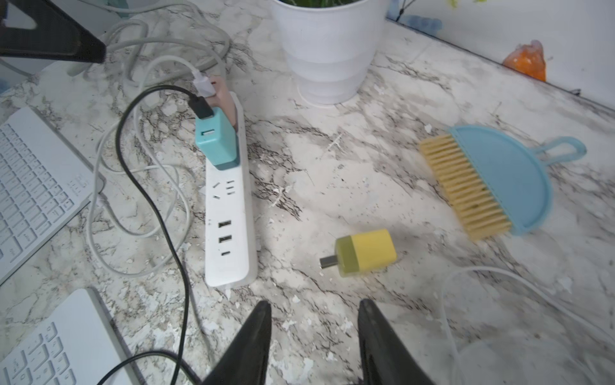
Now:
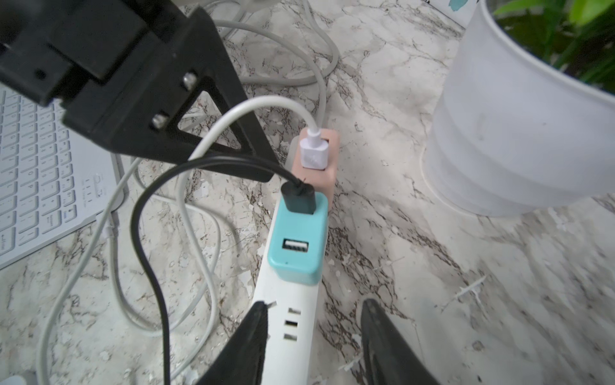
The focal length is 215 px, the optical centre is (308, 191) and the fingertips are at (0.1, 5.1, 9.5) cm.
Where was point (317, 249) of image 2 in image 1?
[219, 130]
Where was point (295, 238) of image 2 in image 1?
[206, 130]
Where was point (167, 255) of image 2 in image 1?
[148, 200]
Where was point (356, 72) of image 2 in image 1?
[245, 46]
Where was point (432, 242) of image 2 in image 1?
[311, 128]
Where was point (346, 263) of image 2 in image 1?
[262, 158]
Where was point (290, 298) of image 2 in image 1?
[226, 177]
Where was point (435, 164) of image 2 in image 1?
[298, 82]
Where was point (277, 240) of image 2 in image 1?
[198, 134]
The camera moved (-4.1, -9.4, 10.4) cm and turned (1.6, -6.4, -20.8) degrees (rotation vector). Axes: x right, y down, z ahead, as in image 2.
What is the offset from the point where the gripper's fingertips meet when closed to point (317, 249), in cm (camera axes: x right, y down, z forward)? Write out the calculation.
Same point in image 1: (219, 130)
Lens distortion: small, but non-square pixels can throw off triangulation
Depth by eye: about 10.3 cm
Right of the camera: about 0.4 cm
Down from the camera: about 2.6 cm
From the fingertips = (right, down, depth) - fingertips = (0.4, 2.6, 10.3) - (0.1, 5.1, 9.5) = (0.3, -2.5, 0.8) cm
Between the fingers? no
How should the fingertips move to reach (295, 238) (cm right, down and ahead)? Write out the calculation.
Same point in image 1: (206, 130)
Lens distortion: small, but non-square pixels can throw off triangulation
Depth by eye: about 10.5 cm
Right of the camera: about -0.7 cm
Down from the camera: about 2.1 cm
From the fingertips = (right, down, depth) - fingertips = (-0.7, 2.1, 10.5) - (0.1, 5.1, 9.5) = (-0.8, -3.0, 1.0) cm
Between the fingers? no
